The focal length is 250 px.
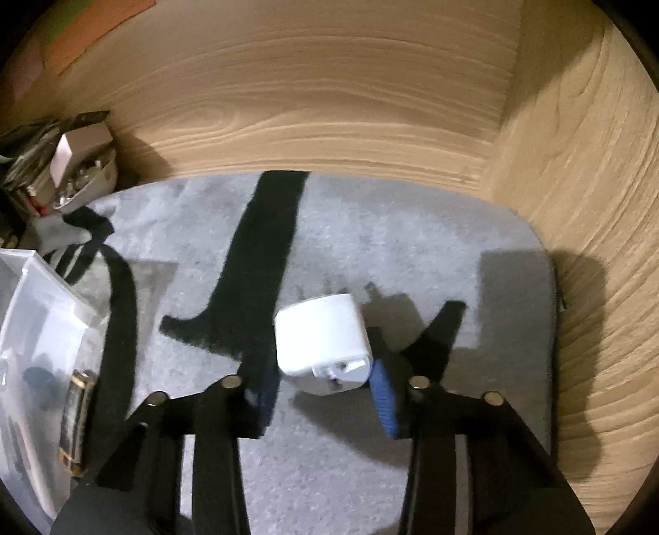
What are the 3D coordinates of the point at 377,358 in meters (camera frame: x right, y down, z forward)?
(0.021, 0.033, 0.093)

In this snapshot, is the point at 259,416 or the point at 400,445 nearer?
the point at 259,416

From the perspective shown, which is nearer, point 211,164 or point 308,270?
point 308,270

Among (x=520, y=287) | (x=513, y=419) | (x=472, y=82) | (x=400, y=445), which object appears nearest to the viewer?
(x=513, y=419)

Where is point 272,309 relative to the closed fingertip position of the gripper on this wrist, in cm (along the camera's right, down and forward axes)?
(-3.0, -1.6, 0.9)

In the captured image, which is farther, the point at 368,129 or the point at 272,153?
the point at 272,153

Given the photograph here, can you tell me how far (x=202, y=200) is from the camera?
18.9cm

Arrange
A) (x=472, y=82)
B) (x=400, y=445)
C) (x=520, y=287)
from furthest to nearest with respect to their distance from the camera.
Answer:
(x=472, y=82) → (x=520, y=287) → (x=400, y=445)

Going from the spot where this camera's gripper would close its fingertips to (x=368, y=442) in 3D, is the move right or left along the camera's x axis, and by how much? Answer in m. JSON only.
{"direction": "right", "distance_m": 0.020}

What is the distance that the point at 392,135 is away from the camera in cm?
20.8

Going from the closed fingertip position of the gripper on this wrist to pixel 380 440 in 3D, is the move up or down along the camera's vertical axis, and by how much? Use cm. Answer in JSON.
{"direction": "down", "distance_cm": 4.2}

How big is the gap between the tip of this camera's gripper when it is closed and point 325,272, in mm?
42

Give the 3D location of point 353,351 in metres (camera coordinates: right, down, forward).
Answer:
(0.011, 0.028, 0.089)

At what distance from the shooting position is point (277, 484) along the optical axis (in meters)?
0.09

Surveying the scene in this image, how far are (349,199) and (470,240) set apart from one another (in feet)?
0.28

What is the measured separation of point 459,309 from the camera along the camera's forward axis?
0.427 feet

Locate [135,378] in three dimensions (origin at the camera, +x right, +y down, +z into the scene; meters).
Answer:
(-0.113, 0.063, 0.113)

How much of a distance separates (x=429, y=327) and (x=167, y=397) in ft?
0.41

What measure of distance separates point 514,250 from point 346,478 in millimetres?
159

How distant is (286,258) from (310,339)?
0.07 metres

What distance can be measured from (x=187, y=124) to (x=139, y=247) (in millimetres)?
144

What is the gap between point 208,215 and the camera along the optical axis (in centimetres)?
17.9

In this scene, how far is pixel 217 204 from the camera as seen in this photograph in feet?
0.61

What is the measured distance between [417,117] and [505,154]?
0.288ft

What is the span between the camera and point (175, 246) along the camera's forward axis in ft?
0.54

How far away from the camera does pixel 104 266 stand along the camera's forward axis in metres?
0.16

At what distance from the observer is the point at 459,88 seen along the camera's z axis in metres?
0.15
